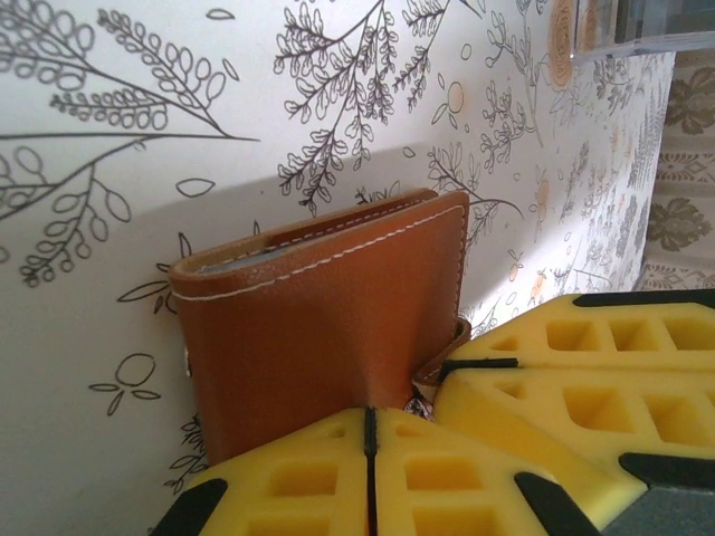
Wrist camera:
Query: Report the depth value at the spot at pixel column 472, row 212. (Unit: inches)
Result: Looks like 6 inches.
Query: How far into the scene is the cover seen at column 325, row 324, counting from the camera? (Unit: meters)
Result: Close to 0.08 meters.
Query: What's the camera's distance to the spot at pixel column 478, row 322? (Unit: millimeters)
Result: About 171 millimeters.
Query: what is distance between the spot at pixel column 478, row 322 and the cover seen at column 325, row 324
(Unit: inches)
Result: Approximately 4 inches.
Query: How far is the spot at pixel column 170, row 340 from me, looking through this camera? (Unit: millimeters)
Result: That's 72 millimeters.
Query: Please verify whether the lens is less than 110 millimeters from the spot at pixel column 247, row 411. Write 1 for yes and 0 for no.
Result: 1
